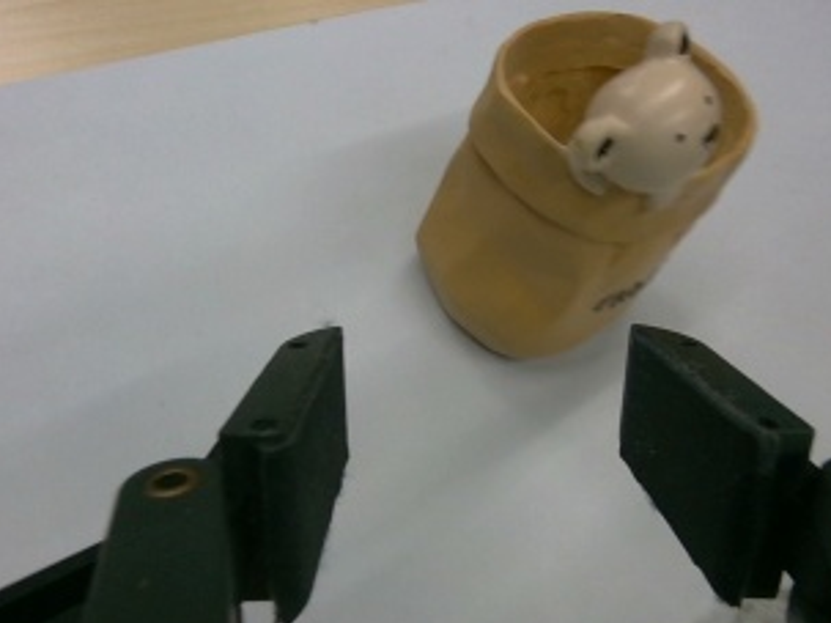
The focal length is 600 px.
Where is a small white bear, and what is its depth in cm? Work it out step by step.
Location: (643, 144)
Opposite edges: (609, 83), (700, 167)
Size in the image = sqrt((700 - 609)^2 + (167 - 83)^2) = 124 px
Actual size ≈ 2.5 cm
Distance from the camera = focal length * actual size / size in the image = 600 * 2.5 / 124 = 12.1 cm
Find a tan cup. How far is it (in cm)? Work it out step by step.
Location: (541, 253)
Opposite edges: (472, 112), (670, 251)
Size in the image = sqrt((670 - 472)^2 + (251 - 112)^2) = 242 px
Actual size ≈ 6.6 cm
Distance from the camera = focal length * actual size / size in the image = 600 * 6.6 / 242 = 16.4 cm
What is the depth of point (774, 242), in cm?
25.3
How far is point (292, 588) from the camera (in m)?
0.073
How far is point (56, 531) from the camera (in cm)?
14.7
